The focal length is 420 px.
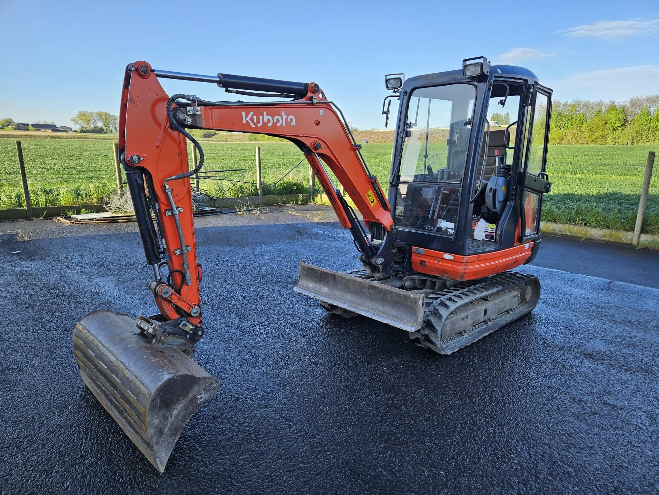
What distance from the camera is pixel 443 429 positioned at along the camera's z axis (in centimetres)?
324

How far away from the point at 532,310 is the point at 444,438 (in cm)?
322

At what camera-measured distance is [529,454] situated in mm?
2998

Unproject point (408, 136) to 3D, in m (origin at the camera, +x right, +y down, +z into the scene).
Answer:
(0.94, -1.31, 5.00)

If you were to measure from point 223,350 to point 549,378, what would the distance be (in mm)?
3223

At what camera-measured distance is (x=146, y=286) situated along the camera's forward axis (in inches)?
250

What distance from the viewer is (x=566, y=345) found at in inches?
186

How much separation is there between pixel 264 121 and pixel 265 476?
2663 mm

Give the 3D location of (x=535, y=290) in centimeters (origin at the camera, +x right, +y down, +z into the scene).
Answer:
(272, 56, 557)

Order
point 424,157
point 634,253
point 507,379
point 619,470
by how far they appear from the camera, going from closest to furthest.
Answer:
point 619,470 < point 507,379 < point 424,157 < point 634,253

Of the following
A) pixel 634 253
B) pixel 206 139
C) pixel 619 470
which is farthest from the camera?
pixel 206 139

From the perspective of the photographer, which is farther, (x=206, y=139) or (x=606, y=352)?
(x=206, y=139)

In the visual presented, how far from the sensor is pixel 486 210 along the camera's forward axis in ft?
16.5

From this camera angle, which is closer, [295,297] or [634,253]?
[295,297]

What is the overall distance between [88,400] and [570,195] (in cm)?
1368

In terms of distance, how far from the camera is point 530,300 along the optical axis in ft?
18.4

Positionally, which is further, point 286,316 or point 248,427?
point 286,316

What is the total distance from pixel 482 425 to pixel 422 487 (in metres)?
0.87

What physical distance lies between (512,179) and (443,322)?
193cm

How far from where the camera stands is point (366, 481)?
272 centimetres

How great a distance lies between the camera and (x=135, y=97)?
9.81 ft

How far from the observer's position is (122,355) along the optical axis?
10.2 ft

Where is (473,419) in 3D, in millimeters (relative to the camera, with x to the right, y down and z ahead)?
(1154, 1370, 3381)
